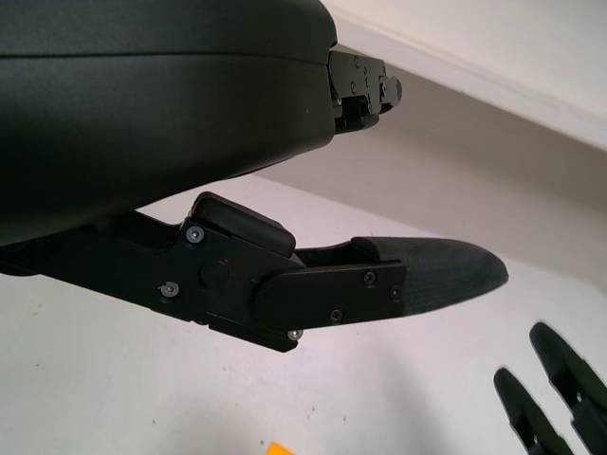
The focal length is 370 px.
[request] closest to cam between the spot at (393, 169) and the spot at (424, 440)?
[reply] the spot at (424, 440)
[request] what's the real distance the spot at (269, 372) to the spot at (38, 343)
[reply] around 175 mm
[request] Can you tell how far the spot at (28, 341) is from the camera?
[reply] around 263 mm
